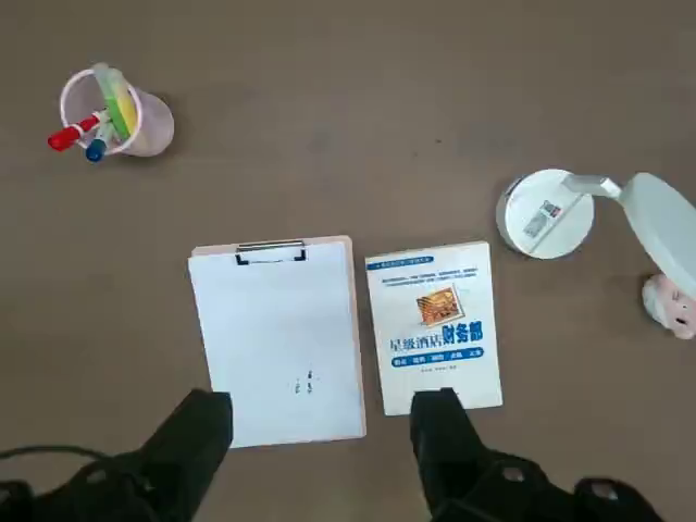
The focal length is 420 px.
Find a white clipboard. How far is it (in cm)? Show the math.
Location: (276, 305)
Endpoints: (204, 348), (358, 336)
Apparent size = sqrt((358 - 204)^2 + (348 - 336)^2) = 154 px
Actual size: about 22.4 cm
Depth = focal length * actual size / apparent size = 420 * 22.4 / 154 = 61.1 cm
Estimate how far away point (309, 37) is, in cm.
53.5
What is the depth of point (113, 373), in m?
0.620
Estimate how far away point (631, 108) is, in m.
0.552
